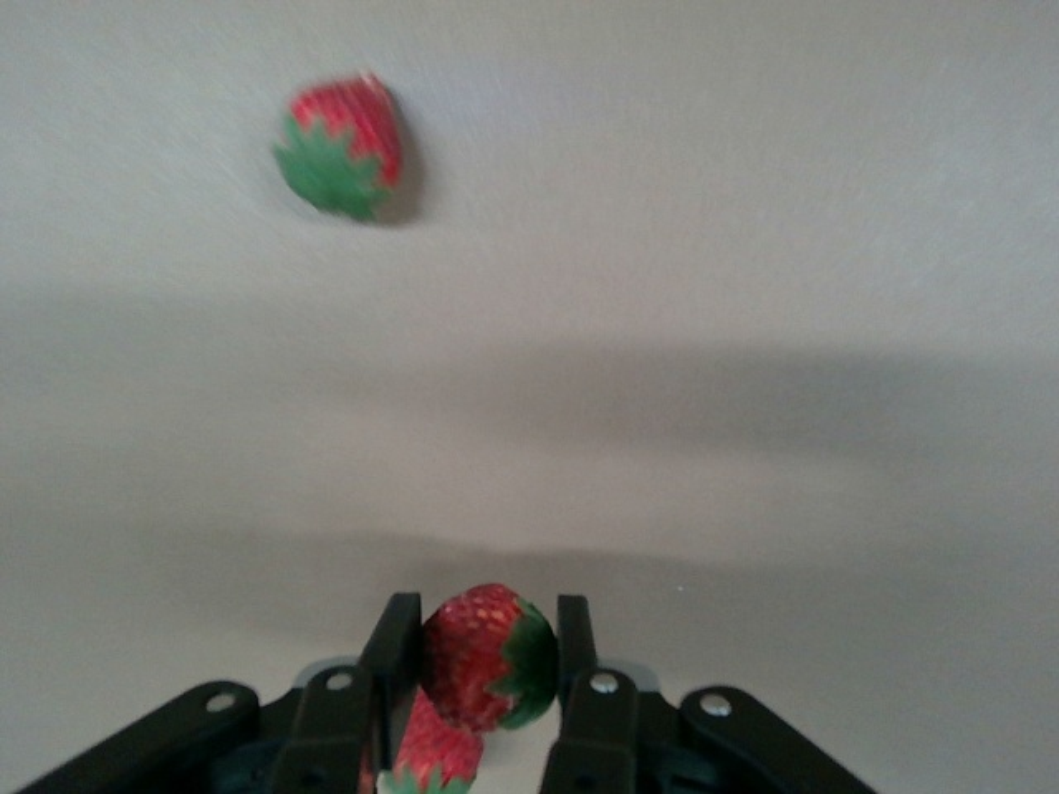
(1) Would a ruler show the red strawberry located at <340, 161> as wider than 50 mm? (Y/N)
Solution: N.
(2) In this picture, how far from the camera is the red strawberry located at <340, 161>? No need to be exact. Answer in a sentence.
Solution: Judging by eye, the red strawberry located at <340, 161> is 153 mm from the camera.
